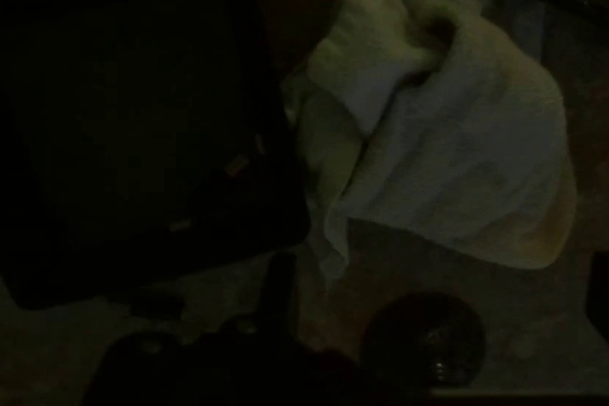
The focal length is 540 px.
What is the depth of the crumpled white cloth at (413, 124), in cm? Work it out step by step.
Physical span: about 15.0 cm
Edge pixels: (297, 140), (563, 104)
Span in the image = sqrt((563 - 297)^2 + (140 - 104)^2) = 268 px
Distance from the camera = focal length * physical span / span in the image = 540 * 15.0 / 268 = 30.2 cm
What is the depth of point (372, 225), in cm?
37.0
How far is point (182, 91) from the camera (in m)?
0.330
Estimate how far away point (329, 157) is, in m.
0.304
